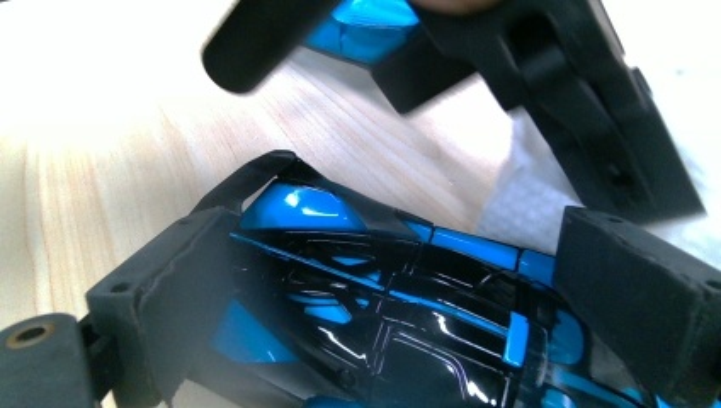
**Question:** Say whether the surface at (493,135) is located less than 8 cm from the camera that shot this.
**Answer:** no

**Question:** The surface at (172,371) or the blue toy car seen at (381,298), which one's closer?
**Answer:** the surface at (172,371)

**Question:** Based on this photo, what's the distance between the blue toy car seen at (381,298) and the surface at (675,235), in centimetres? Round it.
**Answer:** 7 cm

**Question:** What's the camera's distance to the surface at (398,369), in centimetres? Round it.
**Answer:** 8 cm

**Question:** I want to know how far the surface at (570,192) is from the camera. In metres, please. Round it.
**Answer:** 0.10 m

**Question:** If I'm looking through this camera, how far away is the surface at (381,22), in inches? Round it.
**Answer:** 7 in

